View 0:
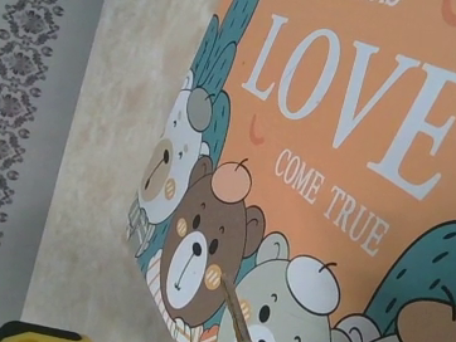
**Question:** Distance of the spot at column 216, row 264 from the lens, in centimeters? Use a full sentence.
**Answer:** From where the picture was taken, the spot at column 216, row 264 is about 15 cm away.

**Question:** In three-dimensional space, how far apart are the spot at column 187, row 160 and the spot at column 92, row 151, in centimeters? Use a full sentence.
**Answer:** The distance from the spot at column 187, row 160 to the spot at column 92, row 151 is 40 cm.

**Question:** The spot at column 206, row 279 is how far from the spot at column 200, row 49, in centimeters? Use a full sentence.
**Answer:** The spot at column 200, row 49 and the spot at column 206, row 279 are 9 cm apart.

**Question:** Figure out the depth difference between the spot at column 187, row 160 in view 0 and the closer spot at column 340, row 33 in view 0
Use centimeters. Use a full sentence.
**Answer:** With the spot at column 340, row 33 in view 0 set to zero depth, the spot at column 187, row 160 in view 0 sits at 5 cm.

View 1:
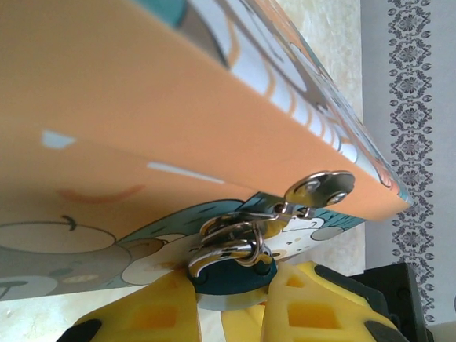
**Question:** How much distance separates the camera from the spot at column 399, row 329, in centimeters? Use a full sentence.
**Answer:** The distance from the camera to the spot at column 399, row 329 is 14 cm.

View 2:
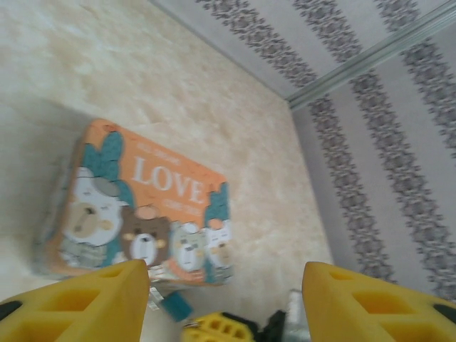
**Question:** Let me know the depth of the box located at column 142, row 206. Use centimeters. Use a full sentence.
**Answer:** From the lens, the box located at column 142, row 206 is about 24 cm away.

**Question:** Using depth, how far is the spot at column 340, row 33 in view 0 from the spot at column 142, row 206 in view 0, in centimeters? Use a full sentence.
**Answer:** Going straight from the spot at column 340, row 33 in view 0 to the spot at column 142, row 206 in view 0 covers 11 cm.

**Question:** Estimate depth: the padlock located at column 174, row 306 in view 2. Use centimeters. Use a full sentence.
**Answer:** Looking through the camera, the padlock located at column 174, row 306 in view 2 is about 25 cm away.

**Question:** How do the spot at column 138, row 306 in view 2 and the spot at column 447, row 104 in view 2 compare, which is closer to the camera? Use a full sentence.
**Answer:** Looking at the spot at column 138, row 306 in view 2 and the spot at column 447, row 104 in view 2, the camera sits closer to the spot at column 138, row 306 in view 2.

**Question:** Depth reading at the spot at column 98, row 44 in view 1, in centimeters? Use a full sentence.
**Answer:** The picture puts the spot at column 98, row 44 in view 1 at a depth of 3 cm.

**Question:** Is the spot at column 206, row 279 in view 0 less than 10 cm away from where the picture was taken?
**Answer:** No

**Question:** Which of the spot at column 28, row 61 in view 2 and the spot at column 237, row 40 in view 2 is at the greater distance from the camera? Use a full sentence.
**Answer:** Of the spot at column 28, row 61 in view 2 and the spot at column 237, row 40 in view 2, the one farther from the camera is the spot at column 237, row 40 in view 2.

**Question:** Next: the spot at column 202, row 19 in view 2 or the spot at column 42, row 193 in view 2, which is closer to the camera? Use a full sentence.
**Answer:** Looking at the spot at column 202, row 19 in view 2 and the spot at column 42, row 193 in view 2, what sits nearer the lens is the spot at column 42, row 193 in view 2.

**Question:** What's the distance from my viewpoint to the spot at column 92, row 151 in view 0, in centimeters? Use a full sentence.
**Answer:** The camera sees the spot at column 92, row 151 in view 0 at a depth of 56 cm.

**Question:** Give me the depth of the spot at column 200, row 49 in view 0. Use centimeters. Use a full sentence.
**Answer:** The camera is separated from the spot at column 200, row 49 in view 0 by 20 cm.

